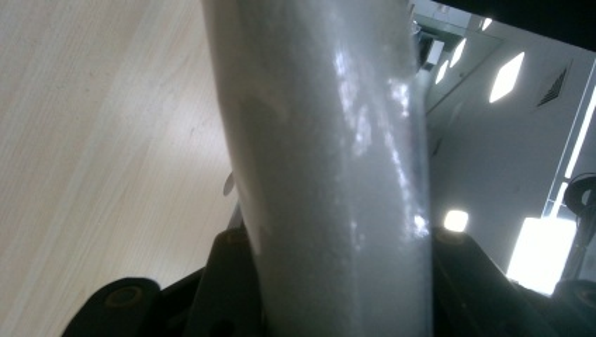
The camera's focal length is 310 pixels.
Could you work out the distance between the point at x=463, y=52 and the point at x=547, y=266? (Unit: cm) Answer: 196.7 cm.
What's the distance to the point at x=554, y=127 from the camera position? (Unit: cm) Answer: 162.0 cm.
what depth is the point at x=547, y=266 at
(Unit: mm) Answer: 1358 mm.
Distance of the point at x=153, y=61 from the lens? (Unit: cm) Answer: 26.0 cm.
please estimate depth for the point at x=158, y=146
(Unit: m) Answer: 0.313 m.
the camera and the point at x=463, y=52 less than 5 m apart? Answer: Yes.
